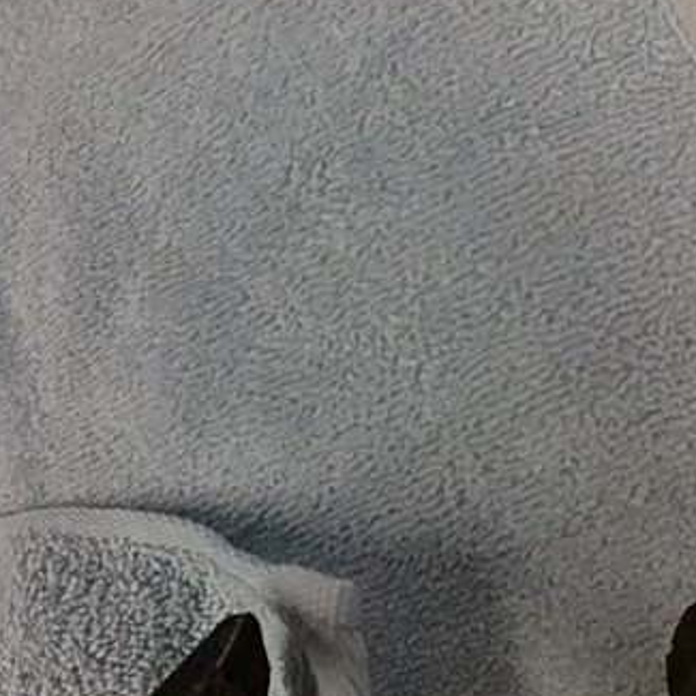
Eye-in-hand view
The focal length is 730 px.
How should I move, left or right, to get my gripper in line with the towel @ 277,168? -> left
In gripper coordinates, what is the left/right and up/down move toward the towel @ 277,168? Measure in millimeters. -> left 34 mm / up 50 mm
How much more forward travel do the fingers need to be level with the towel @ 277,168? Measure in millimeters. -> 62 mm
